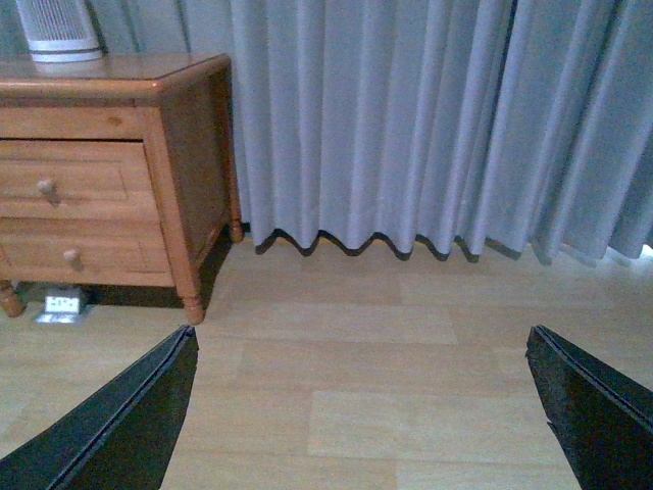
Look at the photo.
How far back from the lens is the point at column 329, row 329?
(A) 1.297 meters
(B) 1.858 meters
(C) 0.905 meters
(C)

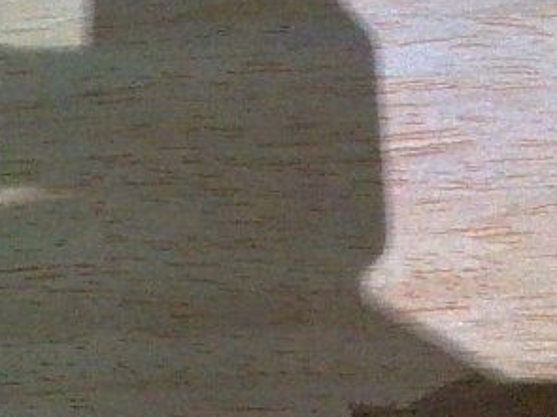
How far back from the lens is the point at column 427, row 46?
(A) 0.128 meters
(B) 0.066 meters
(A)

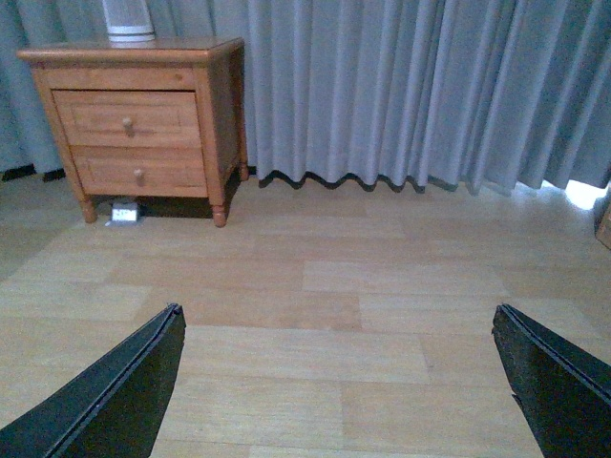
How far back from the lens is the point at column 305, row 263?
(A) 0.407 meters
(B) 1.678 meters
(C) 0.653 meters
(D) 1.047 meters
(D)

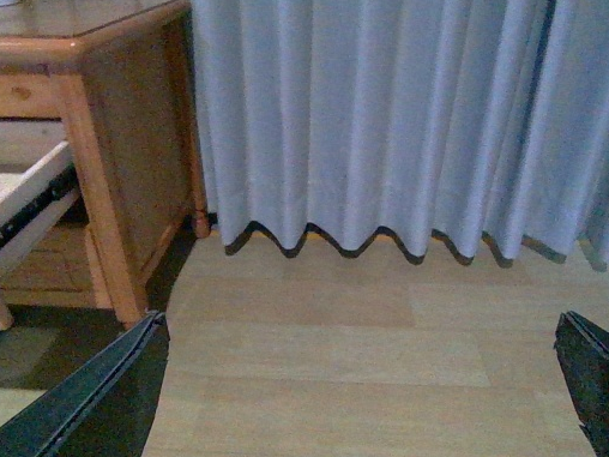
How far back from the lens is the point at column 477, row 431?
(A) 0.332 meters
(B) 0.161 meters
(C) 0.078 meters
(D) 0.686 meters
(D)

